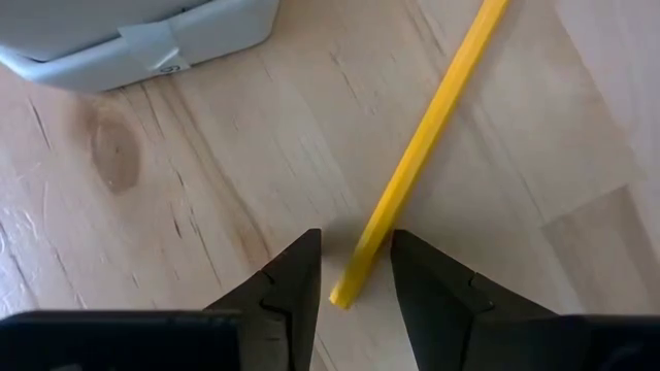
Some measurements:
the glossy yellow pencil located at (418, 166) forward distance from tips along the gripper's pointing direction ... 0.3 inches
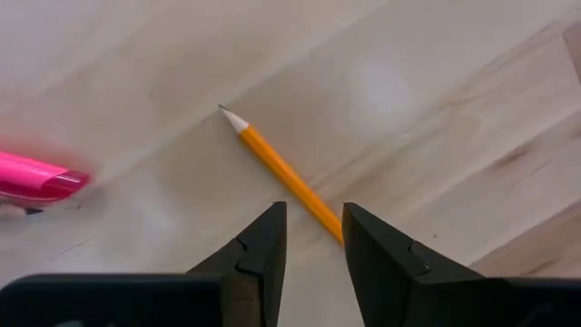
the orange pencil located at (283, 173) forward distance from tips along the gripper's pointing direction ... 1.1 inches
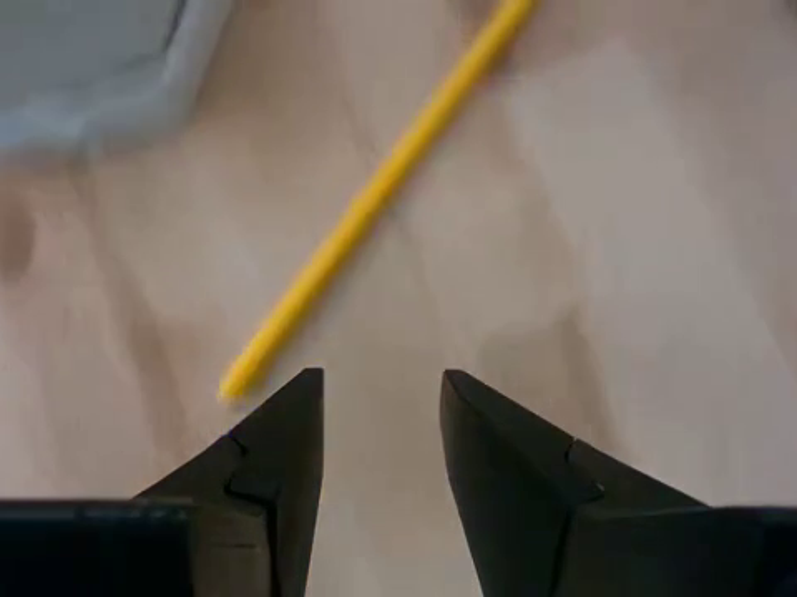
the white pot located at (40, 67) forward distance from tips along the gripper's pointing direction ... 1.6 inches
